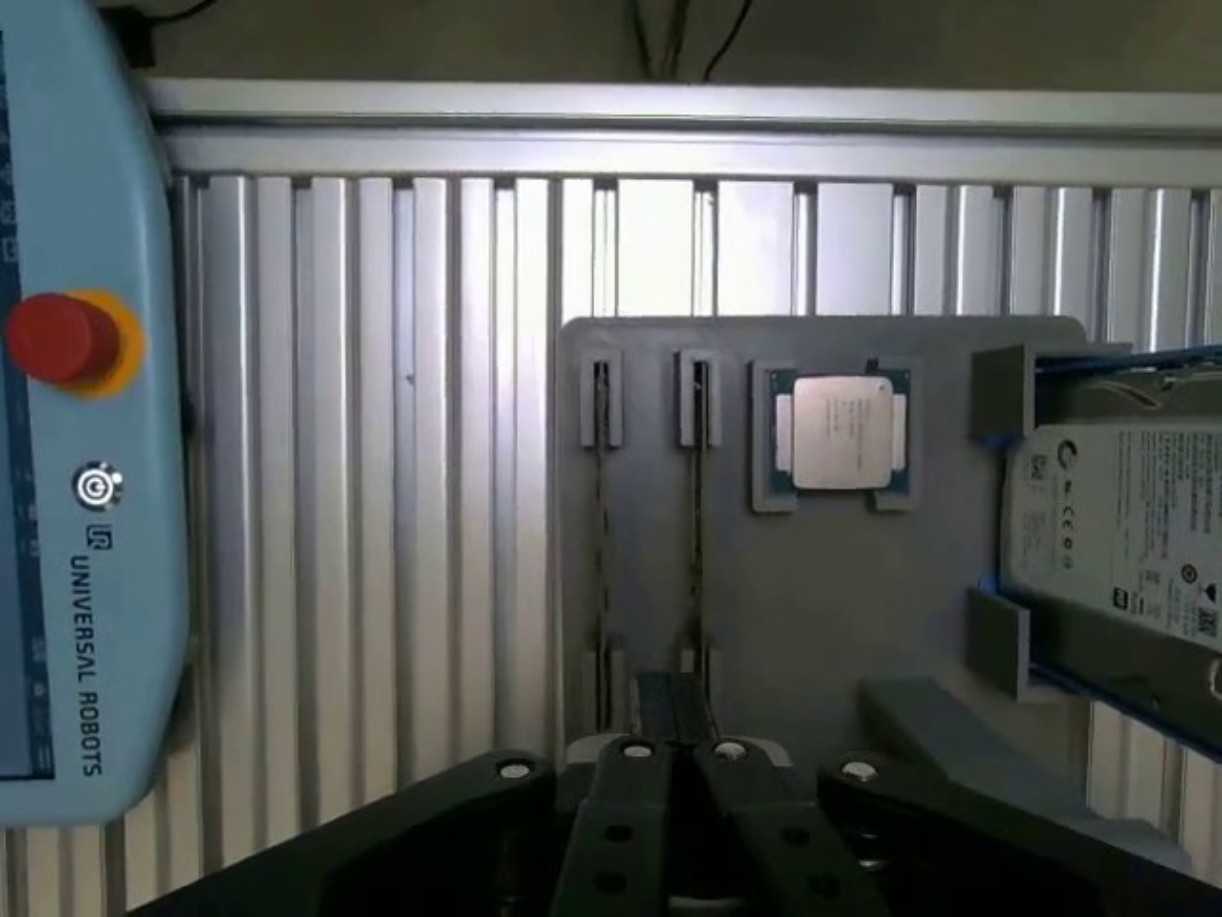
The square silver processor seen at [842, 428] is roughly 0.043 m across.
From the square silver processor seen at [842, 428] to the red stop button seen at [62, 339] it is 0.269 m.
